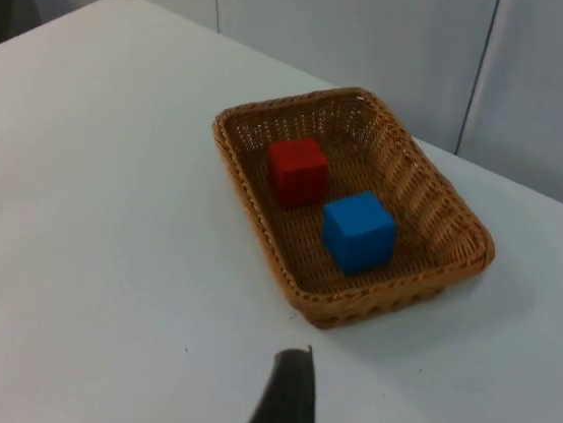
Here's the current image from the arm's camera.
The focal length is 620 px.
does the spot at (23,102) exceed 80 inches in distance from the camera no
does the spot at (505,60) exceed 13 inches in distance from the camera yes
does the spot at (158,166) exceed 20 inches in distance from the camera yes
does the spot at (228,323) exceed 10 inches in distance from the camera yes
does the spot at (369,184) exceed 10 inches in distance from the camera yes
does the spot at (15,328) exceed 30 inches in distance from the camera no
